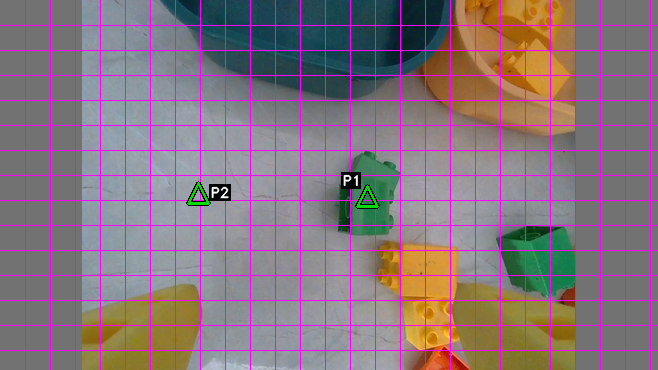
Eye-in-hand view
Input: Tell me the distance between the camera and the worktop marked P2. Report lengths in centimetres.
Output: 19.7
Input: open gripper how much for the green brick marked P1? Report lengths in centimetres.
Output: 3.2
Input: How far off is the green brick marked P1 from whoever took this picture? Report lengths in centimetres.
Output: 17.1
